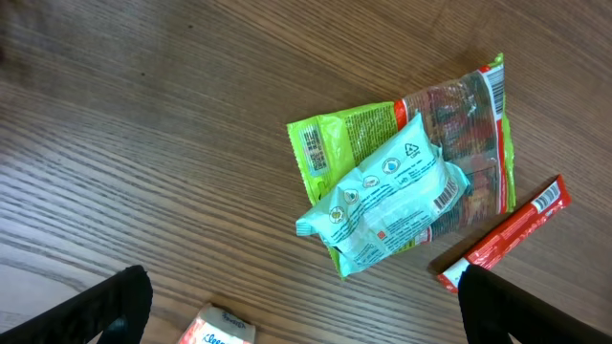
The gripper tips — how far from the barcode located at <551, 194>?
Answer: 0.309 metres
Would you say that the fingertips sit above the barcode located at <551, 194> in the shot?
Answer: no
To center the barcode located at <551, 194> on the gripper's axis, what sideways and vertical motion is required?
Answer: right by 0.235 metres; down by 0.076 metres
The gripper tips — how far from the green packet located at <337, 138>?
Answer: 0.154 metres
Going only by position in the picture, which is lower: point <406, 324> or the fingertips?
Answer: point <406, 324>
